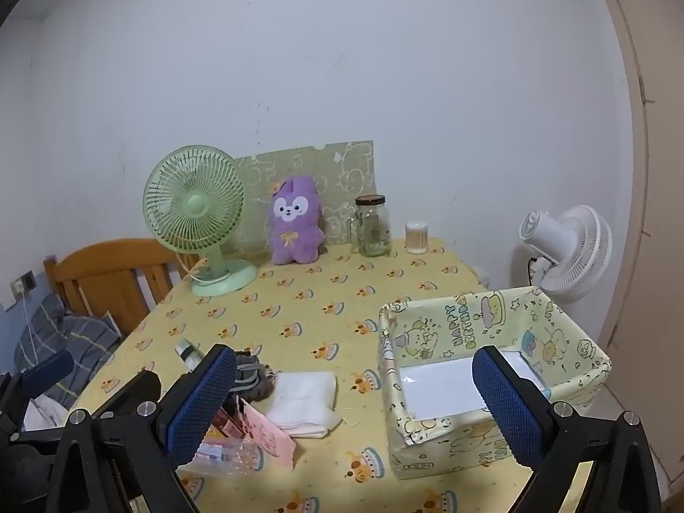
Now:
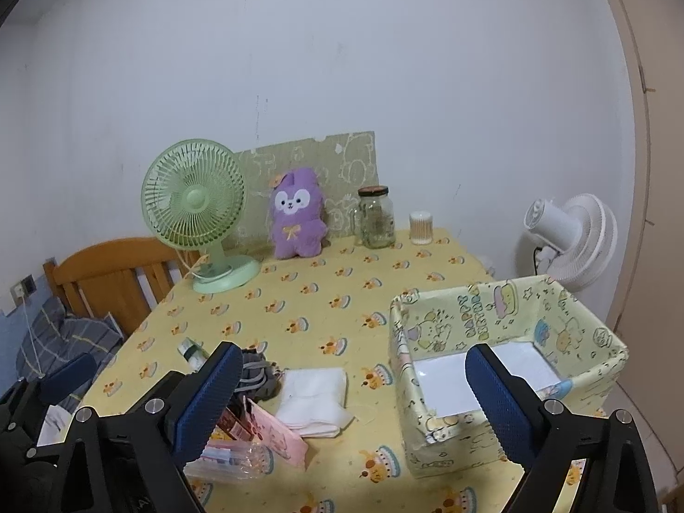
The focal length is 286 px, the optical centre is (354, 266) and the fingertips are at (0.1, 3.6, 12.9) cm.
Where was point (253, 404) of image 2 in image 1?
[246, 404]
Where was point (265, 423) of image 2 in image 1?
[256, 422]
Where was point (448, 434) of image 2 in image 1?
[426, 436]
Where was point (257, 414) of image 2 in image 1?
[249, 413]
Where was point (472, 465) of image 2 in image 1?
[453, 469]
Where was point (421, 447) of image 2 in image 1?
[401, 448]
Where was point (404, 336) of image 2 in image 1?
[389, 343]
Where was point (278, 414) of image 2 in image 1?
[269, 414]
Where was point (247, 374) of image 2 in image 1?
[241, 375]
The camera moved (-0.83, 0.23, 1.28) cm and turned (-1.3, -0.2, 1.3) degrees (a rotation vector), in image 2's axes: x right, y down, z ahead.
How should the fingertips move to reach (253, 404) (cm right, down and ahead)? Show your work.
In image 1: (246, 404)
Lens distortion: too large to triangulate
Depth by eye ≈ 24.9 cm
Right of the camera ≈ -10.0 cm
Down from the camera ≈ 13.8 cm
From the fingertips = (right, down, depth) - fingertips = (-10.0, 13.8, 24.9) - (0.1, 3.6, 12.9) = (-10.1, 10.2, 12.0) cm
Between the fingers? no
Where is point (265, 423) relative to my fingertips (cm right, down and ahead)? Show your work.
In image 1: (256, 422)
Lens distortion: too large to triangulate
Depth by eye ≈ 23.2 cm
Right of the camera ≈ -8.4 cm
Down from the camera ≈ 14.9 cm
From the fingertips = (right, down, depth) - fingertips = (-8.4, 14.9, 23.2) - (0.1, 3.6, 12.9) = (-8.5, 11.3, 10.3) cm
Between the fingers? no
